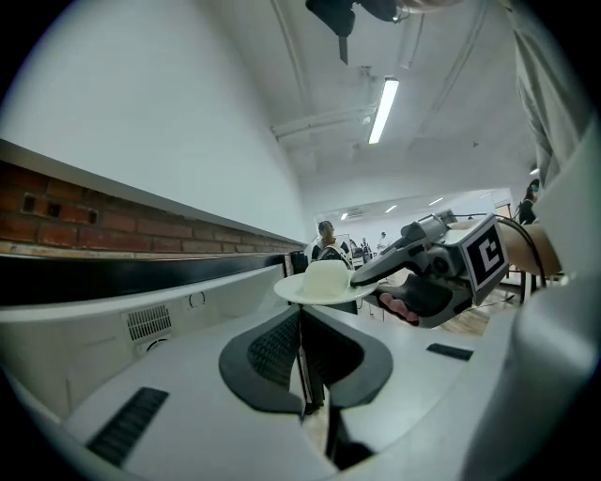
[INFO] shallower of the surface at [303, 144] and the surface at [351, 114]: The surface at [351, 114]
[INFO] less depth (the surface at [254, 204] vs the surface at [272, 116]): The surface at [254, 204]
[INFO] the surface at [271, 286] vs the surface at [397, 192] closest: The surface at [271, 286]
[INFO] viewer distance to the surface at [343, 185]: 3.01 metres
